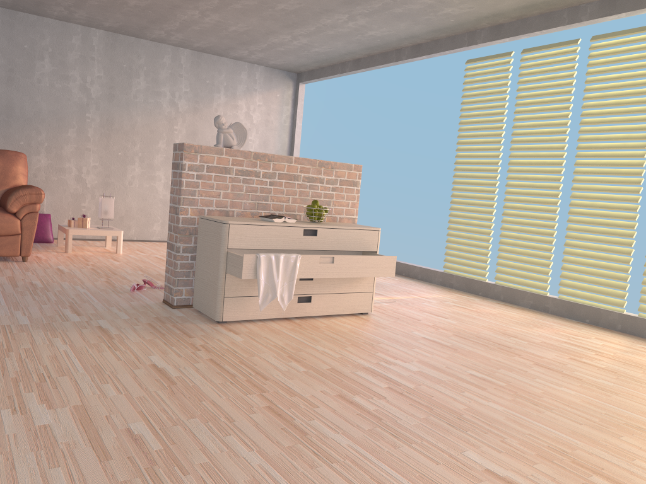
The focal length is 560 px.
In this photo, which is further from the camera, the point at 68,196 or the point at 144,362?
the point at 68,196

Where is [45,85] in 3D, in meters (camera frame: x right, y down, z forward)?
(-3.10, -1.75, 6.26)

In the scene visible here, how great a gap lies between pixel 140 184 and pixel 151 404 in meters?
5.35

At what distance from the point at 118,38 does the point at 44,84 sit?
102 centimetres

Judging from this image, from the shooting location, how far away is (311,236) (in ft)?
11.7

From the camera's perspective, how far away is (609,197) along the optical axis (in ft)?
13.8

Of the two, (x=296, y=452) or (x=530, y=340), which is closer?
(x=296, y=452)

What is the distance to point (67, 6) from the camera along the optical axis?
5688mm

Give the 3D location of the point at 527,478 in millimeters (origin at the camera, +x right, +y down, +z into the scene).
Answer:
(637, 735, 1742)

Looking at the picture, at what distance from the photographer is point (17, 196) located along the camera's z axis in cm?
470

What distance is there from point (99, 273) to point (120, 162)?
259 centimetres

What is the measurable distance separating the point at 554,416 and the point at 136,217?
19.1 ft

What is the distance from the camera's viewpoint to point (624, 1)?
412 centimetres

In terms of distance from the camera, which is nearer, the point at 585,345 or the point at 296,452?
the point at 296,452

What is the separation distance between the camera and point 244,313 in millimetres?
3362

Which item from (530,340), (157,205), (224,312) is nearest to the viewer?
(224,312)

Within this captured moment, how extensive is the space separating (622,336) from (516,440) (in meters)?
2.41

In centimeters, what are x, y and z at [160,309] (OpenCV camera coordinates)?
(-102, 43, 352)

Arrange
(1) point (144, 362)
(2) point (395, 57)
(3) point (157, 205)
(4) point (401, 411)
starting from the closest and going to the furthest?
(4) point (401, 411) → (1) point (144, 362) → (2) point (395, 57) → (3) point (157, 205)

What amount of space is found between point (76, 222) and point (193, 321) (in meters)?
3.13

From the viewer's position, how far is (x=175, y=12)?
18.3 ft

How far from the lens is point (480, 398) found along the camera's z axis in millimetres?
2420

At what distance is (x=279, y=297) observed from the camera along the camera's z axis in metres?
3.23
